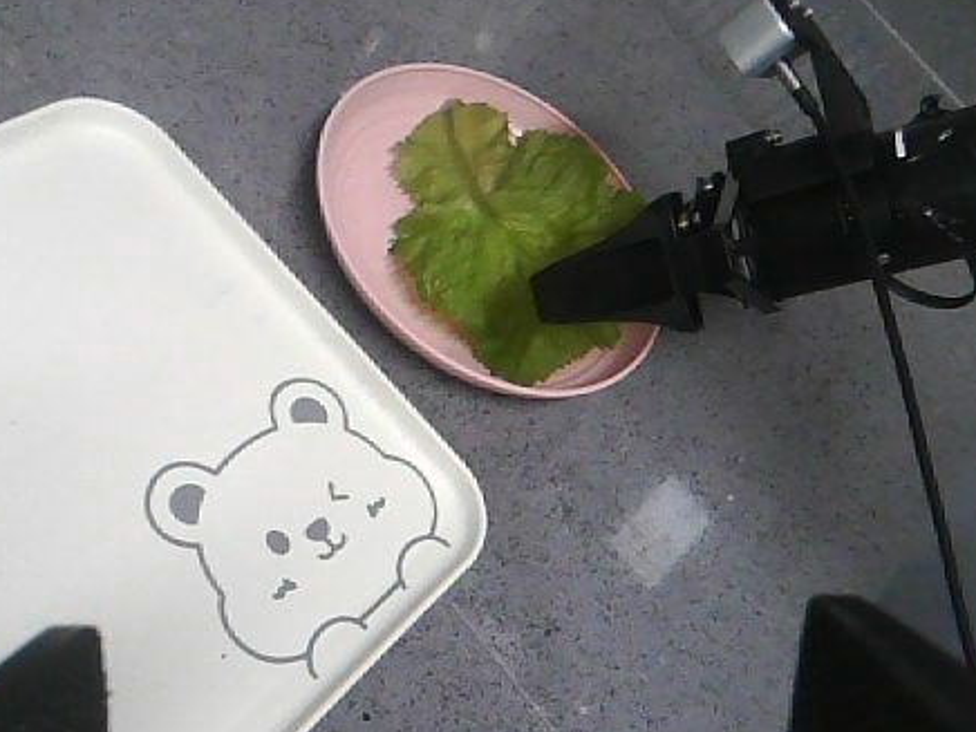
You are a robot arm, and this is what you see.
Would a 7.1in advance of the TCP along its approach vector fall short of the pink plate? Yep
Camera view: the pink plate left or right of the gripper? Left
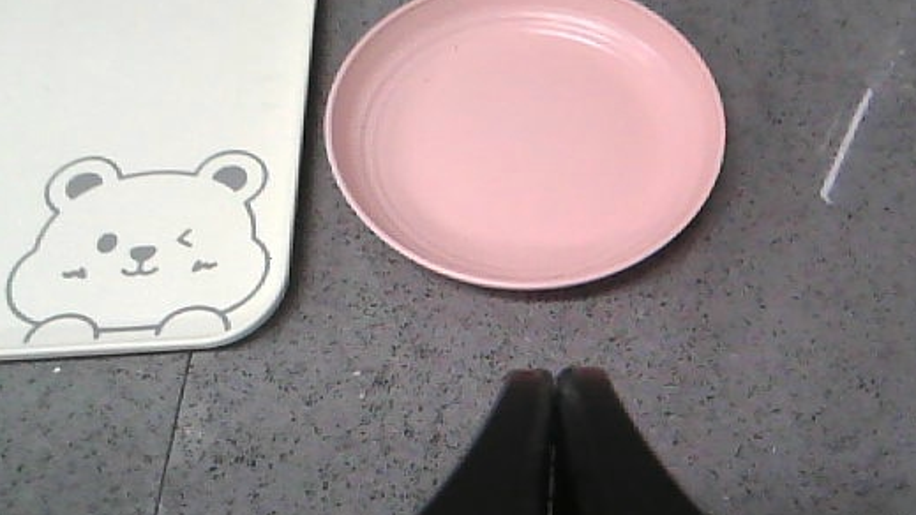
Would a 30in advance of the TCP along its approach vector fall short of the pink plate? Nope
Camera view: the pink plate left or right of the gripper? Left
